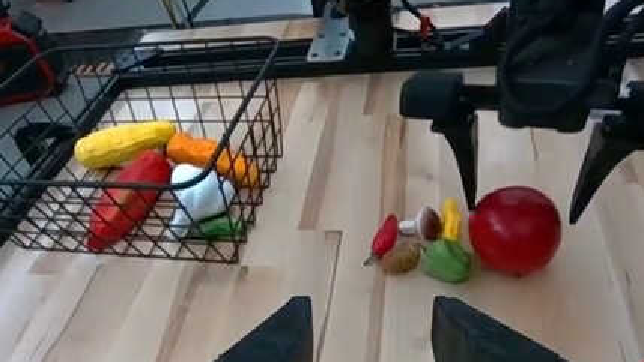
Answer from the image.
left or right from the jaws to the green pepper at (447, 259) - right
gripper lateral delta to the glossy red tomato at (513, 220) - right: 5 inches
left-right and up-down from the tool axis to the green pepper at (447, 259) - right: 3 inches and down: 4 inches
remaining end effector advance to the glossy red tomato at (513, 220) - 10 inches
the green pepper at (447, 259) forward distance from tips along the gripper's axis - 10 inches
